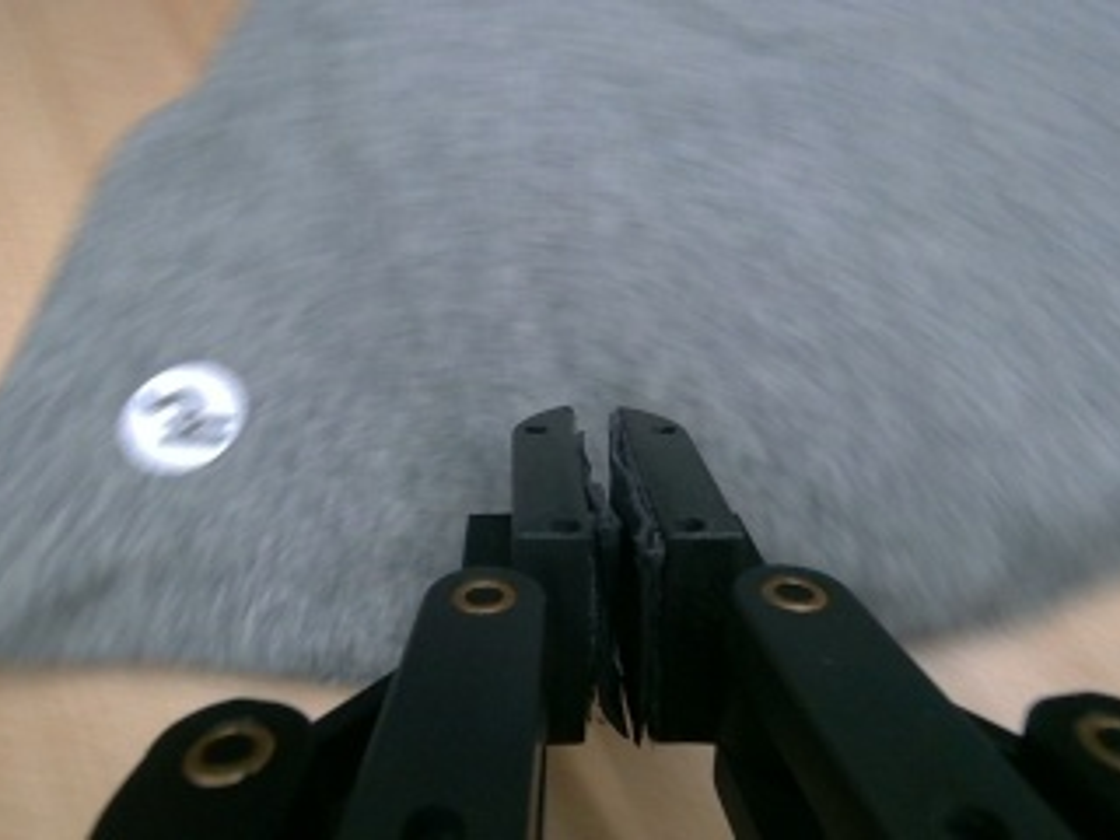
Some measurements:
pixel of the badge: (183,418)
